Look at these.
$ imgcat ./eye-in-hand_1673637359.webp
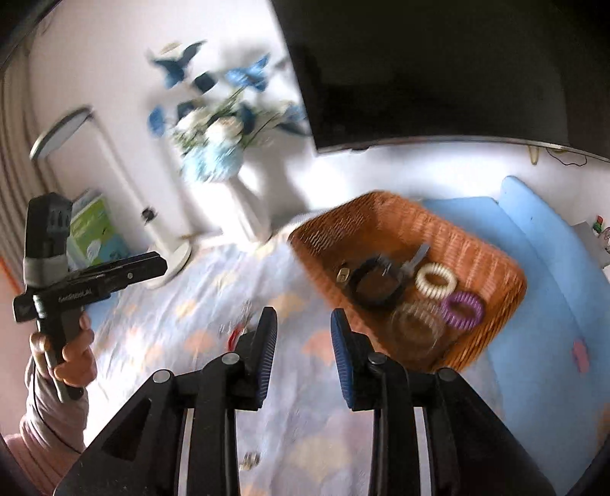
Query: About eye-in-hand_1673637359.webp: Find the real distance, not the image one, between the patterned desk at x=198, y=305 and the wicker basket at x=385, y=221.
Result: 355 millimeters
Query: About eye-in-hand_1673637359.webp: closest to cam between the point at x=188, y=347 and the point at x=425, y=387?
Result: the point at x=425, y=387
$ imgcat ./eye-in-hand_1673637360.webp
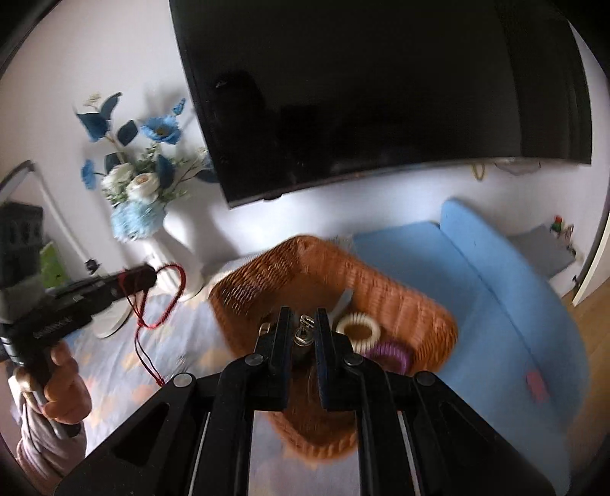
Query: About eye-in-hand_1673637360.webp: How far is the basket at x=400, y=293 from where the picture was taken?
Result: 249 millimeters
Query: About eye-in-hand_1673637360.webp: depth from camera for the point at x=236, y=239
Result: 469 millimeters
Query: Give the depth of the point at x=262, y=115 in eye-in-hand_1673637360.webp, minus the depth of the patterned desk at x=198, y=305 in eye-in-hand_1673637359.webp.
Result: -133 millimeters
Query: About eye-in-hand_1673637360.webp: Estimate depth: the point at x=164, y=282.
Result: 381 millimeters
